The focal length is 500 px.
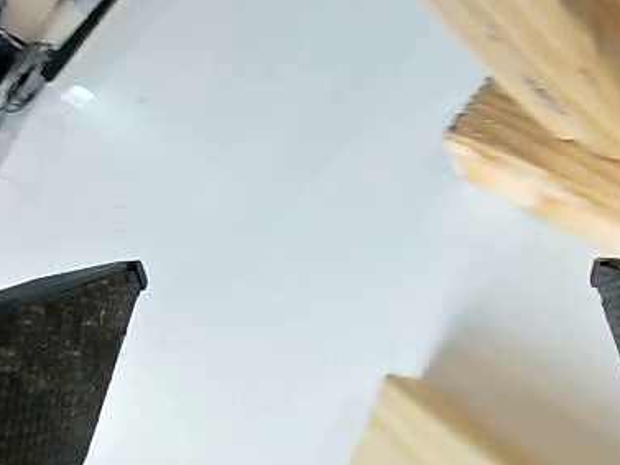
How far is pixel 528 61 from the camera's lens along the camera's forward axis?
10.9cm

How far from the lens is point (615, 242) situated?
127 mm

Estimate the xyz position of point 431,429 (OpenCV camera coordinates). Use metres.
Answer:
(0.032, 0.052, 0.128)

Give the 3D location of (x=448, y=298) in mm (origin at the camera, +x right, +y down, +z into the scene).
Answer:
(45, 22, 159)

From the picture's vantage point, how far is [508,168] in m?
0.148

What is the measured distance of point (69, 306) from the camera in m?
0.078

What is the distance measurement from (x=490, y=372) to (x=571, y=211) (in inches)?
2.02

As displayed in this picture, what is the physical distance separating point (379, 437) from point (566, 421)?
0.050m

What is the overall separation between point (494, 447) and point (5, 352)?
0.108 metres

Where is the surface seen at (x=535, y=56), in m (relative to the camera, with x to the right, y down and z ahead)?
(0.049, -0.038, 0.106)

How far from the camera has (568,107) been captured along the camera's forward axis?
117mm

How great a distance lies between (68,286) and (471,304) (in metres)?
0.115

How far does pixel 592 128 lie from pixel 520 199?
40 mm

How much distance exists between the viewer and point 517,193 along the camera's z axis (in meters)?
0.155

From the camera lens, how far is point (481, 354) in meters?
0.143

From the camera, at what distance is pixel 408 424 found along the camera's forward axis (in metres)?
0.133

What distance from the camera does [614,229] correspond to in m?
0.123
